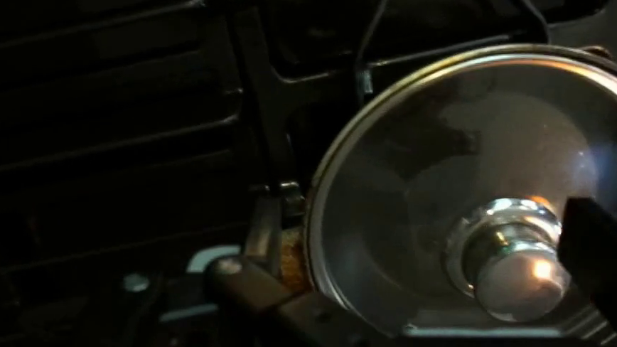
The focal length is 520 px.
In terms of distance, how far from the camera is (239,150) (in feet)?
1.048

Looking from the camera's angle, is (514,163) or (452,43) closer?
(514,163)

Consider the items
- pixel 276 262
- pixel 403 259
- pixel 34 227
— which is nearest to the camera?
pixel 276 262

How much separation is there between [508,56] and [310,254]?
0.443ft

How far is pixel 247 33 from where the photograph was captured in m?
0.295

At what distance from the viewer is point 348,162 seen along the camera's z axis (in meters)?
0.256

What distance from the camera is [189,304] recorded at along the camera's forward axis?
11.3 centimetres

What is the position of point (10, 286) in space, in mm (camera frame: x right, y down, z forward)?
(-203, 77, 362)

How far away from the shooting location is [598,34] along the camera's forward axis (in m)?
0.303

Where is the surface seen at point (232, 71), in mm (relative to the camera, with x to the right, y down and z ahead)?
(-44, -59, 302)

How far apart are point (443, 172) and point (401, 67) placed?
0.240 feet

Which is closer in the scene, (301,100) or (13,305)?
(301,100)

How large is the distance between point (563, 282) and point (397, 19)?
0.173 m

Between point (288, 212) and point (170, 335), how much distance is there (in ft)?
0.684

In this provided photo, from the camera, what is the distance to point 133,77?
30.9 centimetres

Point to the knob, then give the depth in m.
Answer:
(523, 284), 0.239 m

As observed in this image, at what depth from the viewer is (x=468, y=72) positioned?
23.6 centimetres

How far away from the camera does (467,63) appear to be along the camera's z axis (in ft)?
0.754
